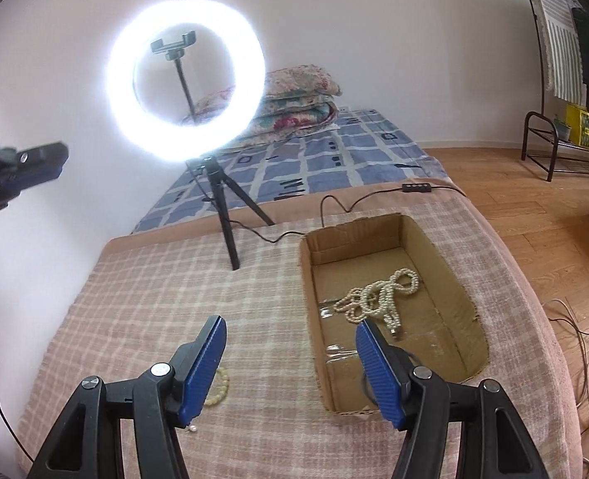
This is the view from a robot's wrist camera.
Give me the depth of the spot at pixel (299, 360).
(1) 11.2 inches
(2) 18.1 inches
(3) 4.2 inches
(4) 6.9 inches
(1)
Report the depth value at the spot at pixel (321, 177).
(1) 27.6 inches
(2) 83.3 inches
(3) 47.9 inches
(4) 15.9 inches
(1)
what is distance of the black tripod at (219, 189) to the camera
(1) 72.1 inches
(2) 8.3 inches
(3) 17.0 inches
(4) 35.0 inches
(3)
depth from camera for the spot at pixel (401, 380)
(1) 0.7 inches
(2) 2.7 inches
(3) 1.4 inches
(2)
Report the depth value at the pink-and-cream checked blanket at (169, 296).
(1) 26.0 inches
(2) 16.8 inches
(2)
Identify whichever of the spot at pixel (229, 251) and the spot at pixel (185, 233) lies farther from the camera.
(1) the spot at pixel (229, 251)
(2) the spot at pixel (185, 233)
(2)
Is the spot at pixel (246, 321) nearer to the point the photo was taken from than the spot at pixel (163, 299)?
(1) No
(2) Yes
(2)
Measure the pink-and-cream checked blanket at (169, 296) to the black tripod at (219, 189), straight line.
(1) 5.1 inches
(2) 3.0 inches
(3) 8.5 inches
(3)
